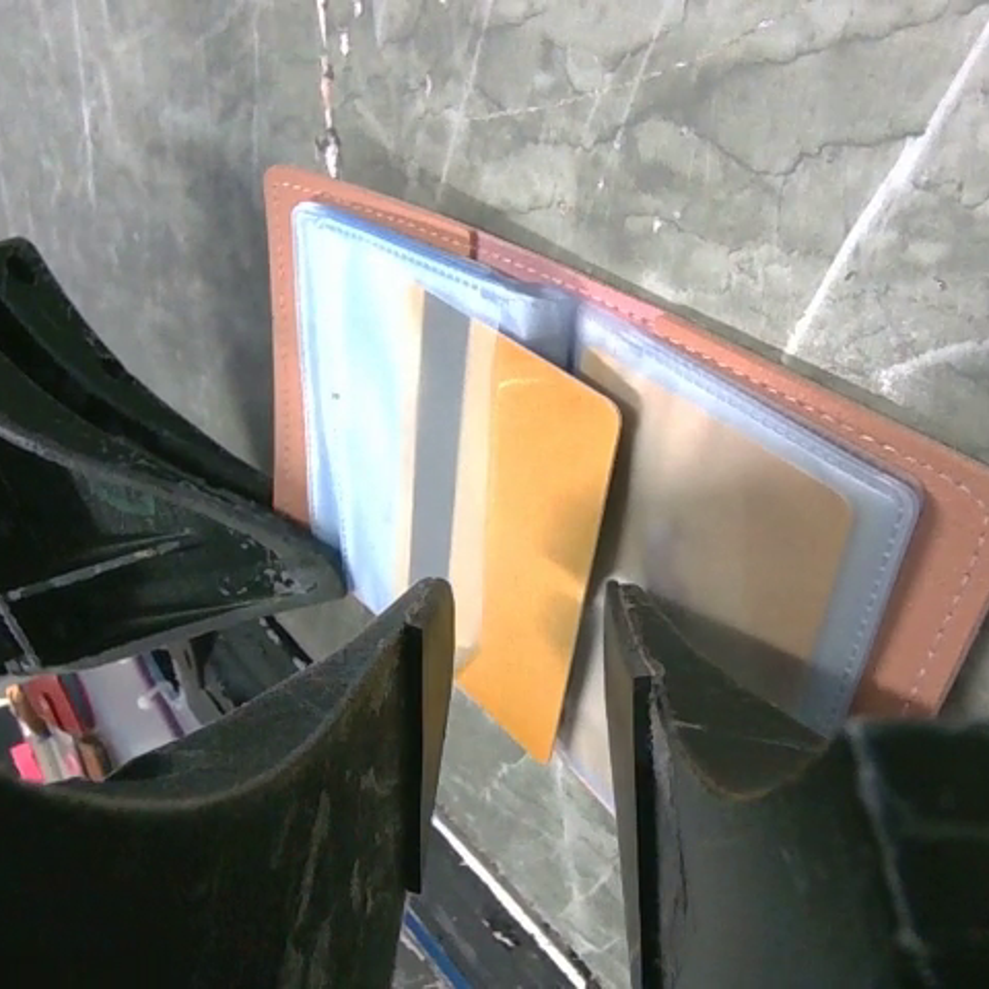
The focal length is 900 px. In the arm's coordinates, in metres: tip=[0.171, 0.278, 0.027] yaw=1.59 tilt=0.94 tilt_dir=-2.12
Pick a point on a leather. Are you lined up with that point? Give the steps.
Leather: at (969, 530)
Going straight down, the gripper lands at: (585, 578)
Error right in the image ≈ 0.061 m
Error up in the image ≈ 0.030 m
Image right, in the arm's axes = (cos(yaw), sin(yaw)) = (cos(1.59), sin(1.59)) = (-0.019, 1.000)
Image up, in the arm's axes = (-sin(yaw), cos(yaw)) = (-1.000, -0.019)
Move = error right × image right + error up × image up = 0.061 × (-0.019, 1.000) + 0.030 × (-1.000, -0.019) = (-0.031, 0.060) m
New position = tip + move = (0.171, 0.278) + (-0.031, 0.060) = (0.140, 0.338) m
Length of the move = √((-0.031)² + 0.060²) = 0.068 m
Lined up (within 0.02 m)? 0.068 ≥ 0.02, so no
